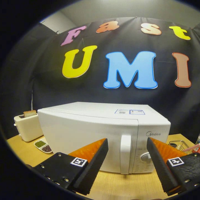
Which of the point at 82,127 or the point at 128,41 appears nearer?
the point at 82,127

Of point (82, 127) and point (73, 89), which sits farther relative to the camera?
point (73, 89)

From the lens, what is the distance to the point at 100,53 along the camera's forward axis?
0.570m

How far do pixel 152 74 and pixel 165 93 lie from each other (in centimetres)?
14.7

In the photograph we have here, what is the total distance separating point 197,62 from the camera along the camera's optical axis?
1.003 ft

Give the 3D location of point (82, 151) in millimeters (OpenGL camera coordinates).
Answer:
(-30, -77, -103)

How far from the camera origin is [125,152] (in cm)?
13.7

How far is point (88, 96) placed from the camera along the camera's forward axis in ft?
1.930

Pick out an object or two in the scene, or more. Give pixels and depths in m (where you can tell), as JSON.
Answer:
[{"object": "red-and-white striped straw", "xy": [190, 148], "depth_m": 0.138}, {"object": "light wooden table", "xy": [115, 186]}, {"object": "round knob", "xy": [145, 157], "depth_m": 0.150}, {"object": "metal wire rack", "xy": [179, 144]}, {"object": "small white divided dish", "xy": [43, 146]}]

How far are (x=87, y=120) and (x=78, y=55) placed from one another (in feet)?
2.163

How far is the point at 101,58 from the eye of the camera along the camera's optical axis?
0.564 meters

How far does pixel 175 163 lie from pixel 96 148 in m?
0.102

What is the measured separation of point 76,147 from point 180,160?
230 mm

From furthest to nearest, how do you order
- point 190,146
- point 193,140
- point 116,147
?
point 193,140 → point 190,146 → point 116,147

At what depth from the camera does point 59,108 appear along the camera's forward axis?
12.37 inches

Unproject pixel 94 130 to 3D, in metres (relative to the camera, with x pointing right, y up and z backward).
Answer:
(-0.015, -0.071, -0.182)

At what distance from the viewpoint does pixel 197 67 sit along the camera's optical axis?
0.312 m

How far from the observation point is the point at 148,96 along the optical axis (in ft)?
1.494
